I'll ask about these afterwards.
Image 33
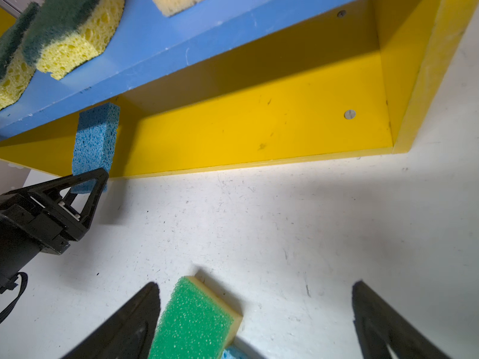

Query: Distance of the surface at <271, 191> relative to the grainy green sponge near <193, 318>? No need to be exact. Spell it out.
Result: five inches
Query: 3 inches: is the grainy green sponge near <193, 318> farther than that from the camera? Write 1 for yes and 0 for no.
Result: 1
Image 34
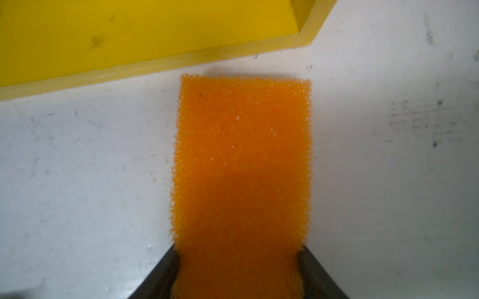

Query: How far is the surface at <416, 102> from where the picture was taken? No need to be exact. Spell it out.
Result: four inches
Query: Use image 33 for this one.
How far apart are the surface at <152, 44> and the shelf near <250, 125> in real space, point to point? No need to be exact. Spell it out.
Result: five inches
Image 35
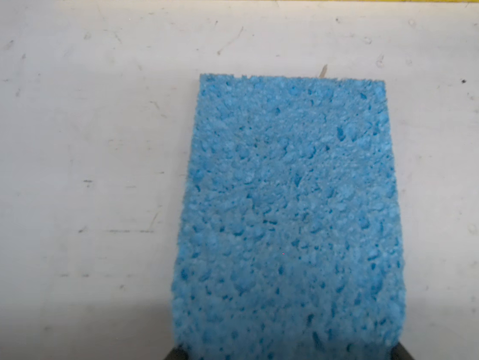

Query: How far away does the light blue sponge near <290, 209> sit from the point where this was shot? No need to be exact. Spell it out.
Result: four inches
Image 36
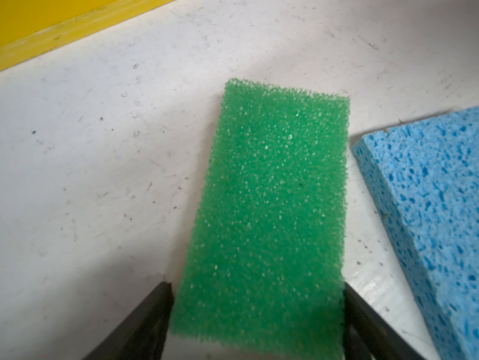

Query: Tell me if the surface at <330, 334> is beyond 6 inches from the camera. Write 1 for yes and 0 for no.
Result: 0
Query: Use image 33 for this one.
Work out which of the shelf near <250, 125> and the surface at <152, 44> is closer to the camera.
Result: the surface at <152, 44>
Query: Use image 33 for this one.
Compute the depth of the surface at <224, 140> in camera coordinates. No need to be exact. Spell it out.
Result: ten inches
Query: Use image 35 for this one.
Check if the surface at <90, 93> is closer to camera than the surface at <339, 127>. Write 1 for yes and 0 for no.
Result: 0
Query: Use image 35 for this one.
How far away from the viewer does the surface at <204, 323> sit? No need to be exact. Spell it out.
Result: three inches
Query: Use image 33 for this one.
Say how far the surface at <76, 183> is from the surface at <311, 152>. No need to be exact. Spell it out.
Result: eleven inches
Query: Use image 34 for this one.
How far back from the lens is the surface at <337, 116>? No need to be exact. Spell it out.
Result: four inches
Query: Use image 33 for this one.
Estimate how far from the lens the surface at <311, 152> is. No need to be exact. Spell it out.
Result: seven inches
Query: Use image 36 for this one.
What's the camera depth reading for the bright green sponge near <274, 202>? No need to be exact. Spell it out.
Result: four inches
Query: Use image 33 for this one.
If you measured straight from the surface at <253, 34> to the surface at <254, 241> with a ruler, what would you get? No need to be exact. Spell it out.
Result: six inches
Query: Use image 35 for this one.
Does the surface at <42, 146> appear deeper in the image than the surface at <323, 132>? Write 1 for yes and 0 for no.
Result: 1
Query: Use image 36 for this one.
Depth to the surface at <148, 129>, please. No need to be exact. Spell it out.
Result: five inches
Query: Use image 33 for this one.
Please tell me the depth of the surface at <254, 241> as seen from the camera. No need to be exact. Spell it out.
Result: eight inches
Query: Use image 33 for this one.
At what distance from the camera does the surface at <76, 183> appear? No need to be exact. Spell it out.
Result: ten inches
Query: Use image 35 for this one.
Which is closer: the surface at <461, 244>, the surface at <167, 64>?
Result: the surface at <461, 244>
